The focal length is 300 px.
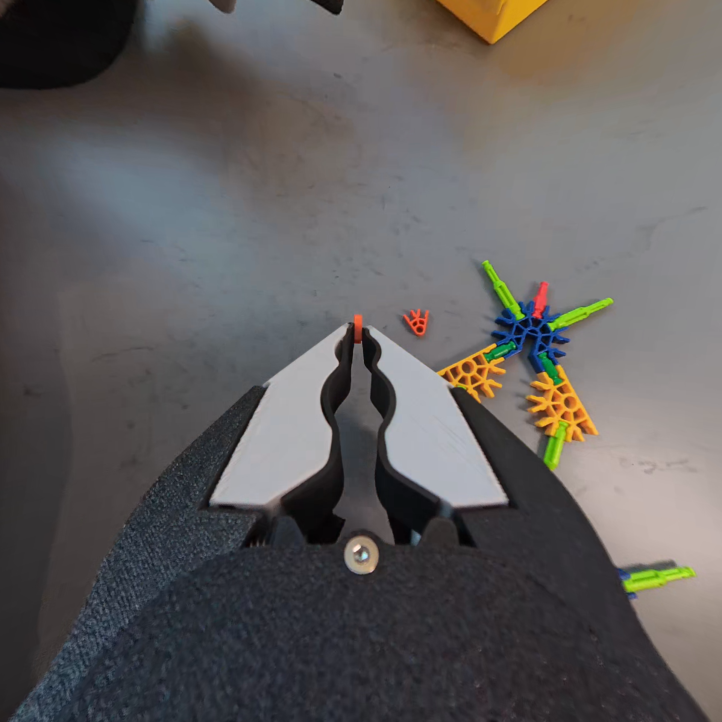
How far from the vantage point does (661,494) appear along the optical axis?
149 millimetres

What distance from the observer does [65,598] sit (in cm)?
14.7

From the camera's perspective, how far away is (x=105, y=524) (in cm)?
15.3

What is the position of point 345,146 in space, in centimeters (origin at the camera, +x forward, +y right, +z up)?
(18.5, -1.0, 13.2)

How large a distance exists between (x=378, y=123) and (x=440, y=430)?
0.645 feet

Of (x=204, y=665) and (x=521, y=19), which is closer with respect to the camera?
(x=204, y=665)

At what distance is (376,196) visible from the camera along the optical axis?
7.07 inches

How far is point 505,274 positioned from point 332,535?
0.545 feet

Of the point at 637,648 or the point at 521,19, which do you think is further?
the point at 521,19

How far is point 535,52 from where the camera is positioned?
0.192 metres

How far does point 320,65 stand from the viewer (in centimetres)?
19.5

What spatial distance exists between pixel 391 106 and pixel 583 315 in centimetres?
16.9

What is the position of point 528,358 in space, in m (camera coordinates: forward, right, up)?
(0.160, 0.089, 0.001)

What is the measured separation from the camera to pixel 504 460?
0.073m

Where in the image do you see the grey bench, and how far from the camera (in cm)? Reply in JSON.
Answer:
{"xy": [234, 195], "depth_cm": 18.2}

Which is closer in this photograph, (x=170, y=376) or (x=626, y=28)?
(x=170, y=376)

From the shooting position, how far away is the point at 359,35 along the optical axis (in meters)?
0.198

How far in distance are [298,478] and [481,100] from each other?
0.786ft
